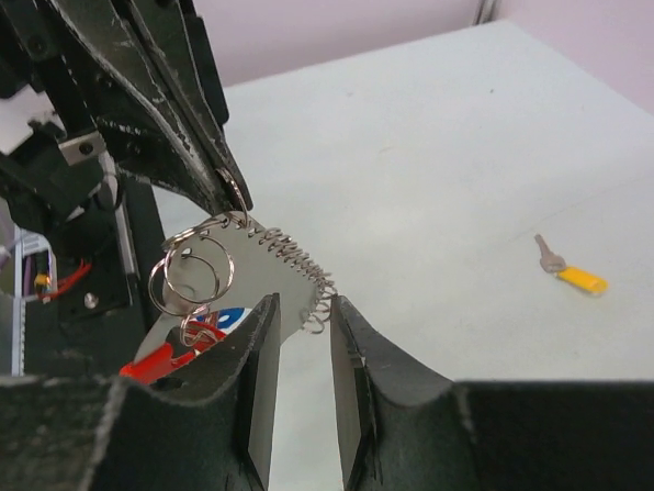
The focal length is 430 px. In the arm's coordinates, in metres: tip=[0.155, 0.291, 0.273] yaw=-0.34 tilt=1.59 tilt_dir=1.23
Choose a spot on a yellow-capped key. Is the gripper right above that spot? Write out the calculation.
Yellow-capped key: pixel (552, 264)
Going straight down, the gripper lands at: (320, 482)
Gap right in the image ≈ 0.252 m
Gap up in the image ≈ 0.207 m
Image right, in the arm's axes = (cos(yaw), sin(yaw)) = (cos(-0.34), sin(-0.34)) = (0.943, -0.333)
Image up, in the arm's axes = (-sin(yaw), cos(yaw)) = (0.333, 0.943)
Move = gap right × image right + gap up × image up = 0.252 × (0.943, -0.333) + 0.207 × (0.333, 0.943) = (0.307, 0.111) m
Target = tip + move = (0.155, 0.291) + (0.307, 0.111) = (0.462, 0.402) m
Length of the move = √(0.307² + 0.111²) = 0.326 m
Lined up (within 0.02 m)? 0.326 ≥ 0.02, so no
